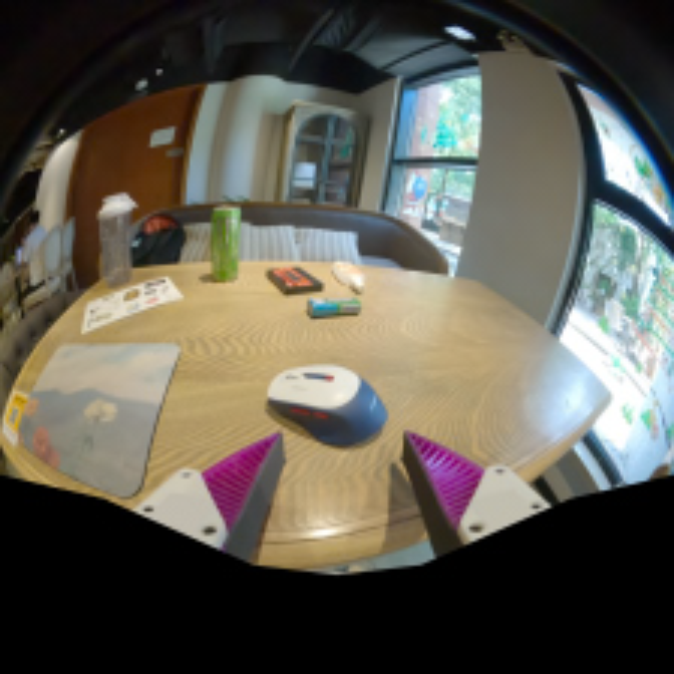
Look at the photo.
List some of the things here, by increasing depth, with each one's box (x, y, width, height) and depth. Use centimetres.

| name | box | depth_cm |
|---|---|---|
| white plastic object | [457, 466, 94, 79] | 6.9 |
| white plastic object | [135, 469, 94, 79] | 7.1 |
| white and blue computer mouse | [268, 364, 120, 81] | 20.7 |
| blue green battery pack | [307, 298, 54, 21] | 39.5 |
| green can | [211, 205, 30, 78] | 43.0 |
| black and orange box | [268, 268, 57, 27] | 48.7 |
| white plastic object | [331, 262, 33, 33] | 56.3 |
| black backpack | [132, 226, 55, 42] | 108.0 |
| striped pillow | [181, 223, 30, 39] | 120.0 |
| striped pillow | [241, 223, 60, 39] | 120.9 |
| striped pillow | [298, 229, 63, 36] | 128.9 |
| curved brown sofa | [132, 202, 316, 72] | 152.9 |
| wooden display cabinet | [277, 102, 90, 106] | 212.1 |

